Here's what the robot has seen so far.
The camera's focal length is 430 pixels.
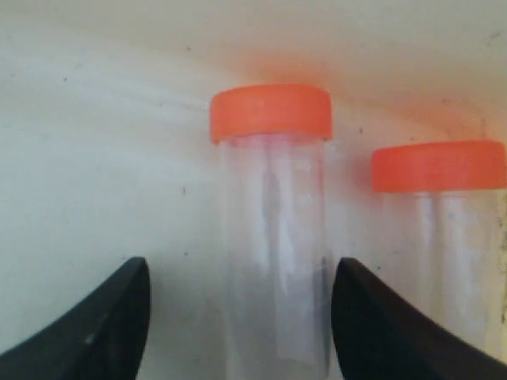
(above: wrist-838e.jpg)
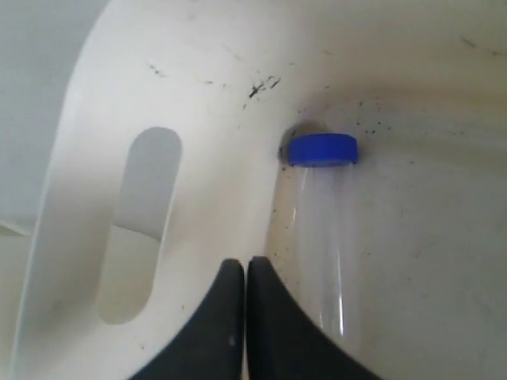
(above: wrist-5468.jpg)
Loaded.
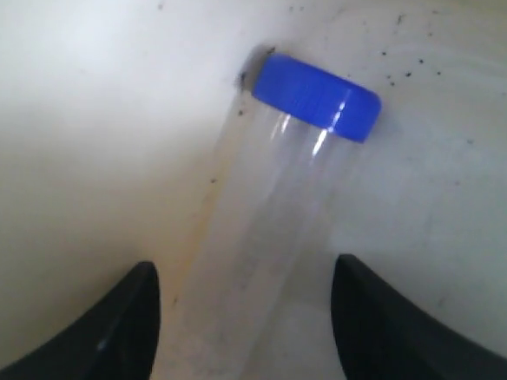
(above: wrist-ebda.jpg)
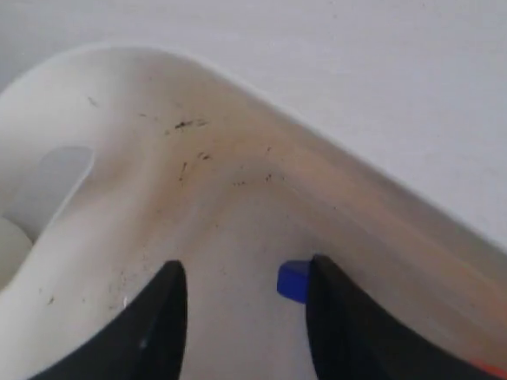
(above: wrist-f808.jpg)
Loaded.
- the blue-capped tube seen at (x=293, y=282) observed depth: 9.1 in.
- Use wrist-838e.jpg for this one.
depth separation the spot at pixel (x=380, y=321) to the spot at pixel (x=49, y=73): 1.6 in.
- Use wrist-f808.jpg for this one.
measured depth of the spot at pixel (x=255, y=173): 9.6 in.
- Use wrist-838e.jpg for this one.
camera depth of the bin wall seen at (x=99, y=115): 5.0 in.
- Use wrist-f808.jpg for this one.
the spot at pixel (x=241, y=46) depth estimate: 10.0 in.
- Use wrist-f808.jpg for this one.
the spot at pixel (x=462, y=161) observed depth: 8.6 in.
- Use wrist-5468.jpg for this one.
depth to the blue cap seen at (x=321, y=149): 8.2 in.
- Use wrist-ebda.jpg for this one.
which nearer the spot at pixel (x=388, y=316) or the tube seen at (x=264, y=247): The spot at pixel (x=388, y=316).
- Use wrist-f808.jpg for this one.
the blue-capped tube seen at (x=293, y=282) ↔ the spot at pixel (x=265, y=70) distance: 4.8 in.
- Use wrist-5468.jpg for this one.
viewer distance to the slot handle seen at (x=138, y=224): 12.3 in.
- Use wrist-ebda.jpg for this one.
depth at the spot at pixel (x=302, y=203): 5.2 in.
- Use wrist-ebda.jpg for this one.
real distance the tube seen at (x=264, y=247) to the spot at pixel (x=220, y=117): 1.7 in.
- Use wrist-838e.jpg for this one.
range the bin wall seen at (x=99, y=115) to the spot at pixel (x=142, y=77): 0.7 in.
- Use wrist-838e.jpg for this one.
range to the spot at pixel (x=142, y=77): 5.0 in.
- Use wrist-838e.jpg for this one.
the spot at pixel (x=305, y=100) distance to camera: 4.2 in.
